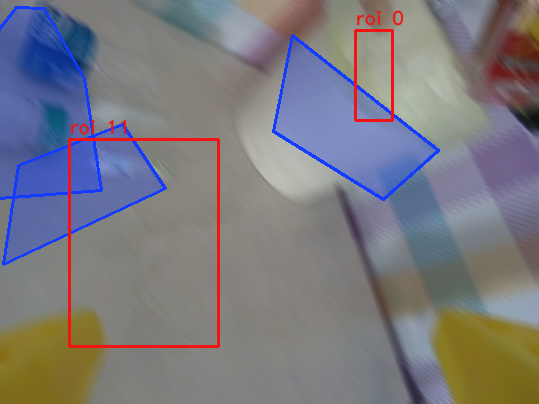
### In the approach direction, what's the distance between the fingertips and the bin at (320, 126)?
37.5 centimetres.

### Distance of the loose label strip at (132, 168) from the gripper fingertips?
27.8 centimetres.

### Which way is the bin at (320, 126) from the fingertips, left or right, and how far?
7.5 centimetres right.

